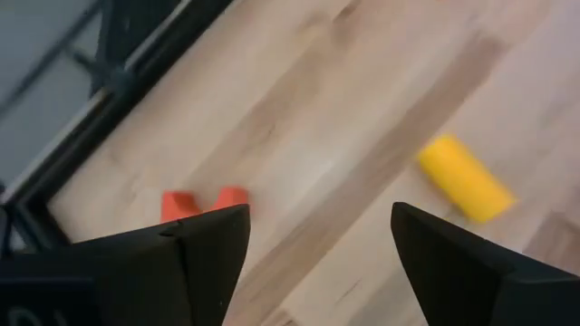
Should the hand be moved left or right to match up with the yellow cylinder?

Right

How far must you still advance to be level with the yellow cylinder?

Approximately 8.5cm

